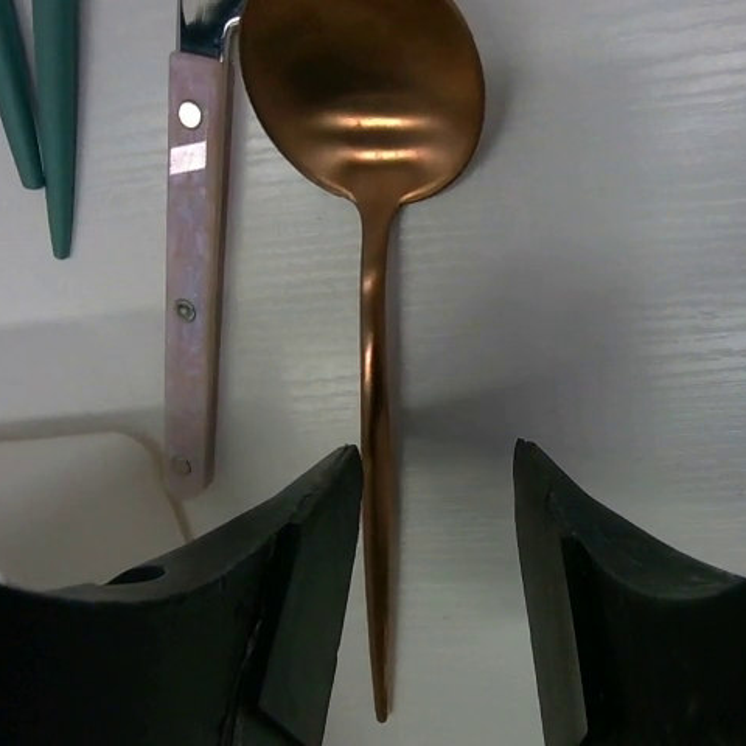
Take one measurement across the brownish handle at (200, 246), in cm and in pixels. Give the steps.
Actual span ≈ 1.4 cm
Endpoints: (167, 245), (224, 248)
Span in the image = √((224 − 167)² + (248 − 245)²) = 57 px
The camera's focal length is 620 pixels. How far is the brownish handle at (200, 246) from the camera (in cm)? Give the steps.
Depth = focal length × actual span ÷ span in the image = 620 × 1.4 ÷ 57 = 15.2 cm
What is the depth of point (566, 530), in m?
0.089
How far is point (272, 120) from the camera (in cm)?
12.3
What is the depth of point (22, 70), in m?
0.142
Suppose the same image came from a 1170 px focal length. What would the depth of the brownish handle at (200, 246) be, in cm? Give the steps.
Depth = focal length × actual span ÷ span in the image = 1170 × 1.4 ÷ 57 = 28.7 cm
